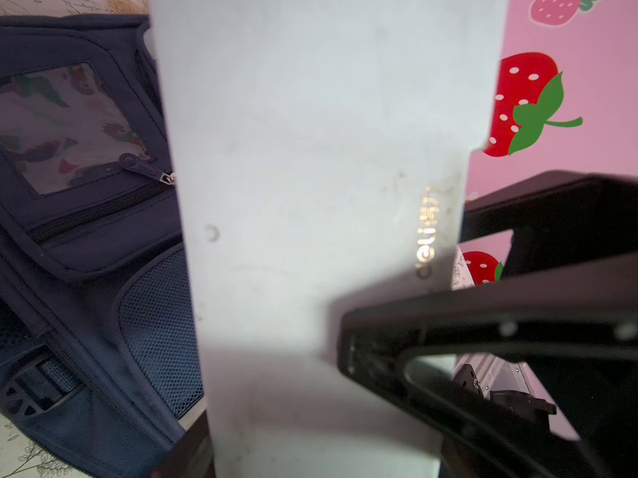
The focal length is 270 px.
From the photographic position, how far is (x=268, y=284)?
0.196 ft

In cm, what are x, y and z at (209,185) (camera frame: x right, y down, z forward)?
(-2.2, -1.0, 5.6)

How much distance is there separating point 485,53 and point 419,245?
36 mm

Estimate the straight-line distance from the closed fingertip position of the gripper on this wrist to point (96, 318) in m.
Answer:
0.176

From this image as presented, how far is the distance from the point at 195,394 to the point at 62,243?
13.1 cm

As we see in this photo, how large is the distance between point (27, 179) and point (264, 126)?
0.751 ft

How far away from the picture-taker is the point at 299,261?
58mm

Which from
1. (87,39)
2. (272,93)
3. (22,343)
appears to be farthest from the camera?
(87,39)

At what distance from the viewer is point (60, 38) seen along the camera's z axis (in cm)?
22.3

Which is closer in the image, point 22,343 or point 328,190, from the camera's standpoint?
point 328,190

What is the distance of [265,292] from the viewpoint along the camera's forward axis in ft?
0.198

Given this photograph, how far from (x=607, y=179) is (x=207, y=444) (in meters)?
0.140

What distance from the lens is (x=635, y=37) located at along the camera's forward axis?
0.389 metres

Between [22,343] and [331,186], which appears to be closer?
[331,186]

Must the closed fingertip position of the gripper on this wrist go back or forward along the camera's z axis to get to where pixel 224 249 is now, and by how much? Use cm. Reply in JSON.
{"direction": "back", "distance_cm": 3.3}

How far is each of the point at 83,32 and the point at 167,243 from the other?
0.574 ft

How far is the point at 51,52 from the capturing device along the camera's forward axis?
21.6 centimetres

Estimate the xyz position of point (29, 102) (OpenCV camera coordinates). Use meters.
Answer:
(-0.203, -0.090, 0.199)

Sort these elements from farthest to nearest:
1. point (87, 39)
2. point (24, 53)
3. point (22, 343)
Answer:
point (87, 39) > point (24, 53) > point (22, 343)

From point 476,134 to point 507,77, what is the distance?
624 mm

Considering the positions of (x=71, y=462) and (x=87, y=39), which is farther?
(x=87, y=39)

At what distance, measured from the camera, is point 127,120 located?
0.229 metres

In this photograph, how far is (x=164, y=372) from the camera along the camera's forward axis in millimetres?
179

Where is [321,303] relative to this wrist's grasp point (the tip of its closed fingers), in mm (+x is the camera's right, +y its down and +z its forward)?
(-2, -41, -32)

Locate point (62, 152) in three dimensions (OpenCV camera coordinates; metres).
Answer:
(-0.185, -0.058, 0.202)

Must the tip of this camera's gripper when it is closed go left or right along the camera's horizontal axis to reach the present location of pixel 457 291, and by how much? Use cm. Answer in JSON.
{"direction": "right", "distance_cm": 2.9}

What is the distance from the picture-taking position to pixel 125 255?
20.0 centimetres
